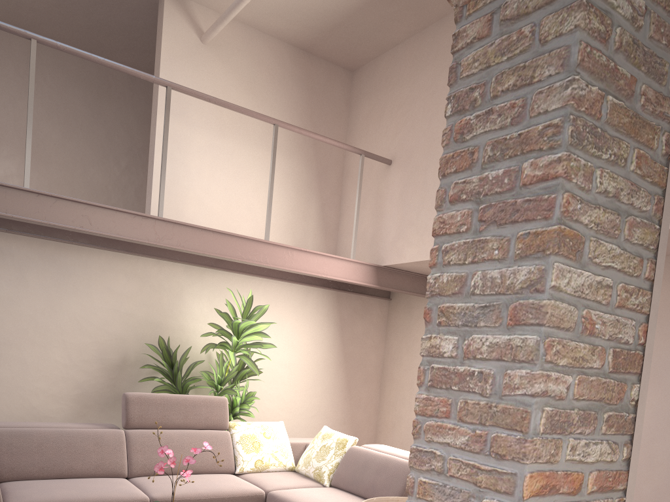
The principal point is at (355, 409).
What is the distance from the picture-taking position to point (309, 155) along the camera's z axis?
590 cm

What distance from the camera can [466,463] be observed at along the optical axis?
4.77 feet

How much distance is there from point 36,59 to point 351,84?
124 inches

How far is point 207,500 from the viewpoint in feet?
12.6

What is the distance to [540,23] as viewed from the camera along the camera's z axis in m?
1.33

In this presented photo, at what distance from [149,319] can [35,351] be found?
3.02 feet

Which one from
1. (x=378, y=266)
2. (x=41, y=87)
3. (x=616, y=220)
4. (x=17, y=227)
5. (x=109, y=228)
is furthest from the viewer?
(x=41, y=87)

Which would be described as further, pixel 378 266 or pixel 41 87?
pixel 41 87

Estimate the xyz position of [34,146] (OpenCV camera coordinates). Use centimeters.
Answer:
(-325, -267, 601)

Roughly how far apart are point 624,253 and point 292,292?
467 centimetres

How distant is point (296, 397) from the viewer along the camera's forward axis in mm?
6025

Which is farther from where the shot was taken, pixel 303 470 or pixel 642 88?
pixel 303 470

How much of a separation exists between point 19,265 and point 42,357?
710 mm

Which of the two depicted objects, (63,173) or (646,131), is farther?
(63,173)

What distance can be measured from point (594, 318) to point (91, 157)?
6468 millimetres

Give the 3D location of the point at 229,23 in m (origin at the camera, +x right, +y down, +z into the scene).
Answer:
(-1.12, -3.45, 5.29)

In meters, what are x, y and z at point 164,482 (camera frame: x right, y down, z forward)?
(-1.27, 0.49, 3.94)

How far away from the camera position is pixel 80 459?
12.7ft

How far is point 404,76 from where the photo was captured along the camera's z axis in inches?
212

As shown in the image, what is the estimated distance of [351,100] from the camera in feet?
19.9

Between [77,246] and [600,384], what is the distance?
448 centimetres

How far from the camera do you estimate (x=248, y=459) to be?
14.8 feet

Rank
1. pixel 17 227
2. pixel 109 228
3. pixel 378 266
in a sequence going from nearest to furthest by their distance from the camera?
pixel 109 228
pixel 17 227
pixel 378 266
